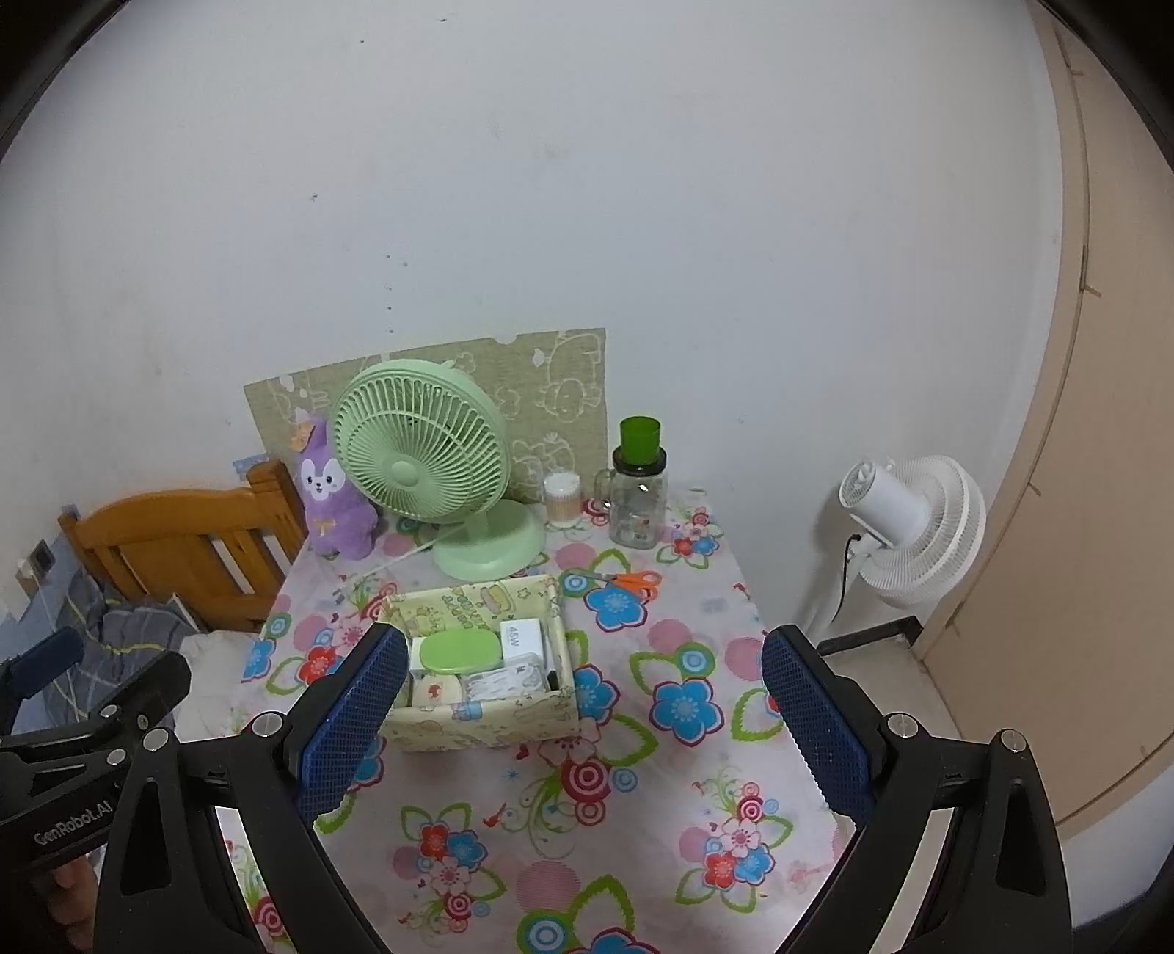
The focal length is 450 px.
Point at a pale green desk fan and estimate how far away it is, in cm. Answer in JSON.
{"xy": [417, 435], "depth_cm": 42.6}
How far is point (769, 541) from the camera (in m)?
0.881
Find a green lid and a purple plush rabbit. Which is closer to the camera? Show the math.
Green lid: pixel (637, 432), depth ≈ 55.4 cm
Purple plush rabbit: pixel (340, 518), depth ≈ 62.3 cm
Depths: 55.4 < 62.3
Closer: green lid
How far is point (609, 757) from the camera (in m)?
0.406
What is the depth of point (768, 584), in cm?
96.4
